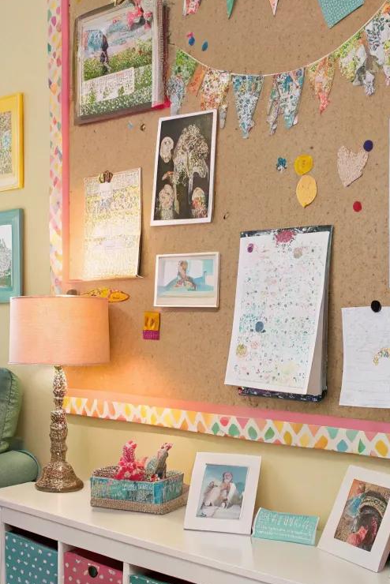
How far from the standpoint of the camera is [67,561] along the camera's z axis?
86.5 inches

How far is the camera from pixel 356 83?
2.01 meters

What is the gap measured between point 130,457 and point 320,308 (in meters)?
0.68

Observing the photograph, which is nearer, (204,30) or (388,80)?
(388,80)

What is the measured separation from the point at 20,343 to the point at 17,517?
19.1 inches

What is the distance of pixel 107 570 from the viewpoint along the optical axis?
2.08 meters

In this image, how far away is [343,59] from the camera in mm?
2031

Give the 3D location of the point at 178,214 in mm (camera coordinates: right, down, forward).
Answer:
(-45, -219, 2400)

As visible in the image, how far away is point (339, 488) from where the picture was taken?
6.55 feet

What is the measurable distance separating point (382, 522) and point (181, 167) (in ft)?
3.71

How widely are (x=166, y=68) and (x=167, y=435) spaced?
1057 mm

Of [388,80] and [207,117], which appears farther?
[207,117]

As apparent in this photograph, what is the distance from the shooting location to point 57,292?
2.78m

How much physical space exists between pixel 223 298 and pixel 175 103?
0.58 m

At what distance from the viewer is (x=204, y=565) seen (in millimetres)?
1835

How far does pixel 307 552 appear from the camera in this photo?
1.86 meters

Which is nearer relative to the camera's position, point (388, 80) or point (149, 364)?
point (388, 80)

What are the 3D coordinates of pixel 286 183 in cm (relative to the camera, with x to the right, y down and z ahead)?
(23, -27, 215)

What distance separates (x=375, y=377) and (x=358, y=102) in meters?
0.65

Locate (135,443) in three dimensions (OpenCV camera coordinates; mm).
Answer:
(-173, 444, 2482)

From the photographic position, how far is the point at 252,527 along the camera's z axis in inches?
79.3
